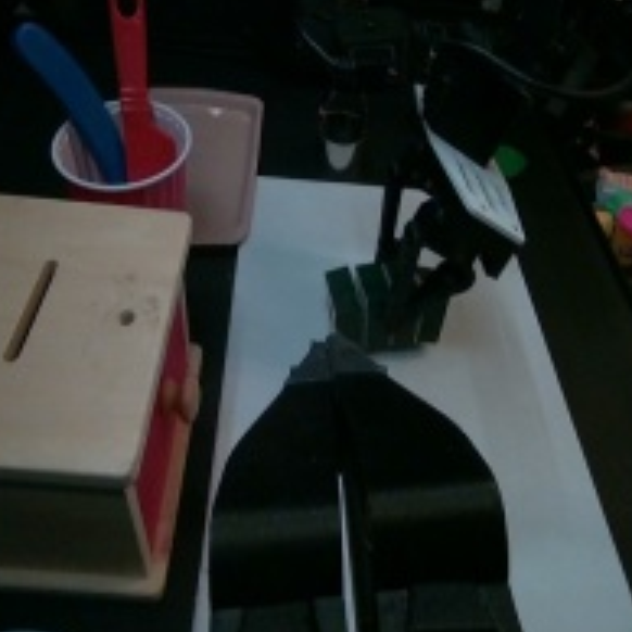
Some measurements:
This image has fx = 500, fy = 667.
### What's the camera depth reading for the blue knife seen at (53, 76)? Answer in metres.
About 0.303 meters.

### what is distance of the spot seen at (131, 43) to the camera
Answer in metres.
Estimated at 0.326 meters.

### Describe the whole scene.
A dark gripper reaches over a pale sheet on a dark tabletop, towards a dark green object with a black device standing at it. On the left are a box with a slot in its top, a cup holding a blue utensil and a red one, and a pinkish tray. The scene is dimly lit, with cables and dark equipment in the background.

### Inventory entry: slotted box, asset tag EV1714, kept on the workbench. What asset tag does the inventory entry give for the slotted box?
The asset tag given is EV1714.

### What's the depth of the spot at (568, 627) in this frame? Answer in metres.
The spot at (568, 627) sits about 0.266 meters away.

### does the camera sit more than 0.6 meters from the spot at (151, 219)
(Y/N)
N

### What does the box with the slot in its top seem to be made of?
It seems to be made of light-coloured wood.

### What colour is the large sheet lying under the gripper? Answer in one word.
White

